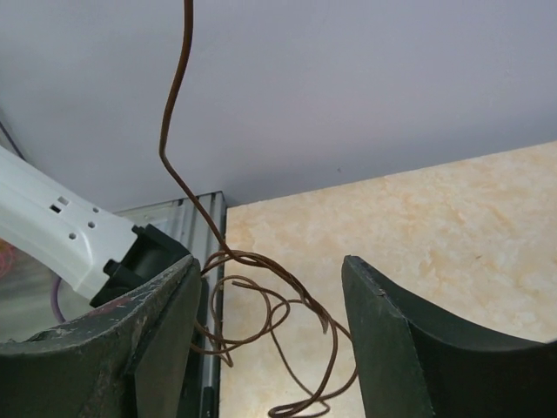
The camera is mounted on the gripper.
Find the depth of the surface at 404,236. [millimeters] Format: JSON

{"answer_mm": 500}

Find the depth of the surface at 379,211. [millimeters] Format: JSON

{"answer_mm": 551}

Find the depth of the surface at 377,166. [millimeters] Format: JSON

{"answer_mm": 663}

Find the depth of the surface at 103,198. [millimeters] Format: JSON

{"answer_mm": 662}

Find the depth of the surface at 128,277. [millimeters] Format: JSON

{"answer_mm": 318}

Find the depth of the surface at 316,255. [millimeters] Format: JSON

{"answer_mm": 504}

